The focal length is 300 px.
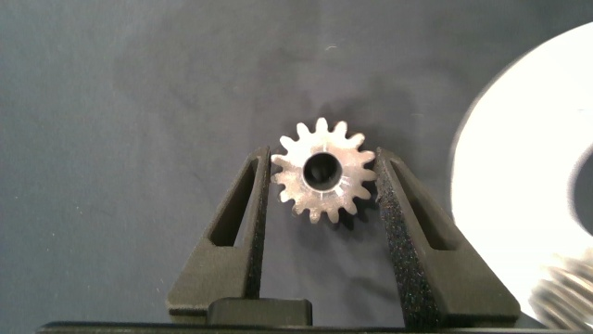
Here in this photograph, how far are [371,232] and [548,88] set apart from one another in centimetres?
10.2

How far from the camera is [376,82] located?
143 mm

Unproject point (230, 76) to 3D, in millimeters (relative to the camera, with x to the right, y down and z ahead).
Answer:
(-33, -45, 151)

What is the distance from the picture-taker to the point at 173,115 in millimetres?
156

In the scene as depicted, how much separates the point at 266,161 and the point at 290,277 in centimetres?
7.7

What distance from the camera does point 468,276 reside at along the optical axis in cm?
7.0

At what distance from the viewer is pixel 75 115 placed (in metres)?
0.163

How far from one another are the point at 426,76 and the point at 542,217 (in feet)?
0.274

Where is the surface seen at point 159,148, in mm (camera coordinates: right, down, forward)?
(-73, -9, 159)

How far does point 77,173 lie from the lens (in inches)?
6.56

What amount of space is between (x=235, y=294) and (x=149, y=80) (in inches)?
5.21

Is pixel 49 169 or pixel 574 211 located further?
pixel 49 169

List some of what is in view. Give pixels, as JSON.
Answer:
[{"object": "smaller gear", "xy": [324, 170]}]

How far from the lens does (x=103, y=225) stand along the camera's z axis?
0.551 feet

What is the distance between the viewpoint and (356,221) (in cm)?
15.1

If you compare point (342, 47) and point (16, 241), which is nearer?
point (342, 47)

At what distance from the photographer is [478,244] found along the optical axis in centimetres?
14.0

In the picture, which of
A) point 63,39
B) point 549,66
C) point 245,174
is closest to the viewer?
point 245,174
